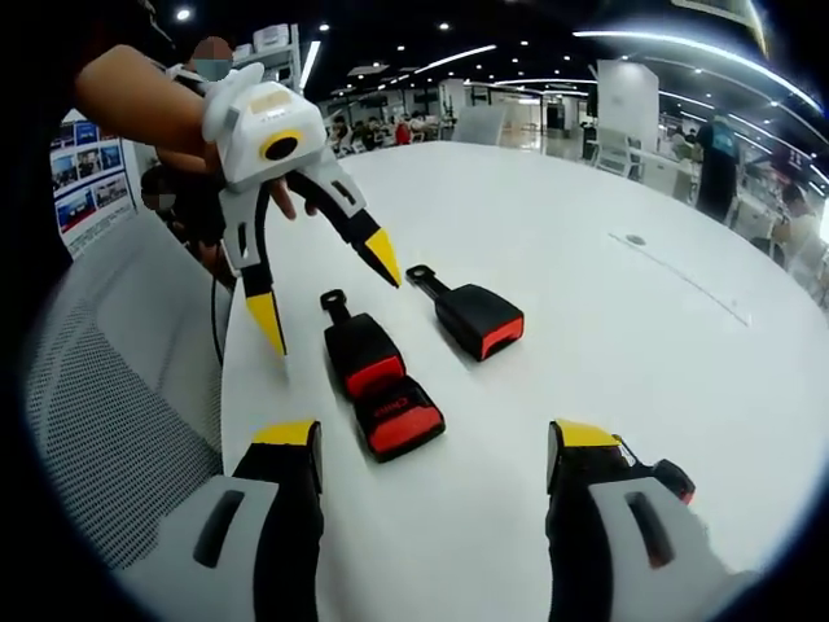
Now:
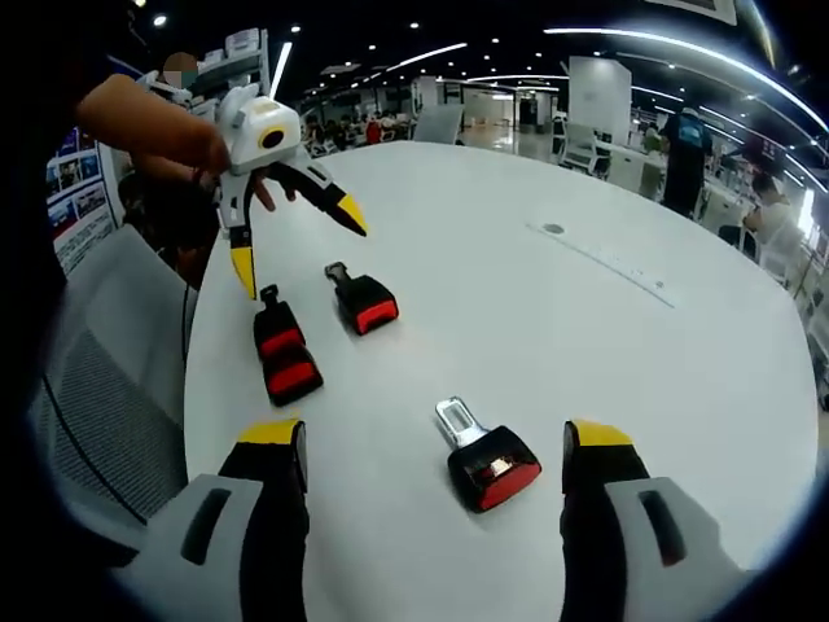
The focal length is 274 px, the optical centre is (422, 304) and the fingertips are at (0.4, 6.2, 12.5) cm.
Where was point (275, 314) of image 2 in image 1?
[353, 327]
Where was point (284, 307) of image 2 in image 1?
[364, 320]
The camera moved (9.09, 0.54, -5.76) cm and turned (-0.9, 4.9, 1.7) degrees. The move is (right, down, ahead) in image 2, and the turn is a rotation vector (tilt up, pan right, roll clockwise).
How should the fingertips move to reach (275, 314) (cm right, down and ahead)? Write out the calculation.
Same point in image 1: (353, 327)
Lens distortion: too large to triangulate
Depth ≈ 27.8 cm
Right of the camera ≈ -16.6 cm
Down from the camera ≈ 1.1 cm
Offset = (right, down, depth) - fingertips = (-16.6, 1.1, 27.8) - (0.4, 6.2, 12.5) = (-17.0, -5.1, 15.3) cm
Between the fingers? no
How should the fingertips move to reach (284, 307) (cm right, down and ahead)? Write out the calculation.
Same point in image 1: (364, 320)
Lens distortion: too large to triangulate
Depth ≈ 28.6 cm
Right of the camera ≈ -15.8 cm
Down from the camera ≈ 0.3 cm
Offset = (right, down, depth) - fingertips = (-15.8, 0.3, 28.6) - (0.4, 6.2, 12.5) = (-16.2, -5.9, 16.1) cm
Between the fingers? no
